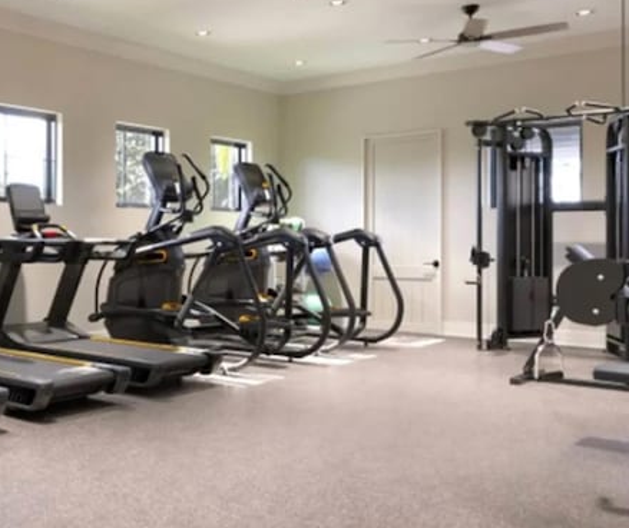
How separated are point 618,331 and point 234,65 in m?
5.25

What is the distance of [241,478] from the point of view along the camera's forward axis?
3372 millimetres

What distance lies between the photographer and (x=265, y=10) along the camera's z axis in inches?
267

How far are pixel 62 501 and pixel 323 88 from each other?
7530 mm

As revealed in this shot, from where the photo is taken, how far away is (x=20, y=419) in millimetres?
4377

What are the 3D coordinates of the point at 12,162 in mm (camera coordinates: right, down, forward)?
(-2916, -980, 6956)

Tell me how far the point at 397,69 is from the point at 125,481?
6.89 meters

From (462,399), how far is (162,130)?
491 cm

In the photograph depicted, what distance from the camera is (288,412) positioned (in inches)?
184

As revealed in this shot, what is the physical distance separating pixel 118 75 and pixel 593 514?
257 inches

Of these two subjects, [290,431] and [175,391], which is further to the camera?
[175,391]

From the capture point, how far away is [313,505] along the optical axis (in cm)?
305

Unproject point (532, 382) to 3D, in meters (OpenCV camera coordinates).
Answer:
(1.64, 0.90, 5.80)

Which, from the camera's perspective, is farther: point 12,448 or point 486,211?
point 486,211

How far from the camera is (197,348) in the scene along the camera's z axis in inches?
230

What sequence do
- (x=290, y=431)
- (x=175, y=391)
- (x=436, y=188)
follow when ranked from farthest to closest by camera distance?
1. (x=436, y=188)
2. (x=175, y=391)
3. (x=290, y=431)

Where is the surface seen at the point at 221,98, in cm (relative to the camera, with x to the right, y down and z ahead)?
(-116, -208, 916)

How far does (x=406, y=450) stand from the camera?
12.8ft

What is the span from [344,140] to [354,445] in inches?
240

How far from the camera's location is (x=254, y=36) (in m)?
7.69

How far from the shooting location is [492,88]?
847 centimetres

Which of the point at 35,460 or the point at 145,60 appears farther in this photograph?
the point at 145,60

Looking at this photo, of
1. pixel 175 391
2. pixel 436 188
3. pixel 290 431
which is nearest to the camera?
pixel 290 431
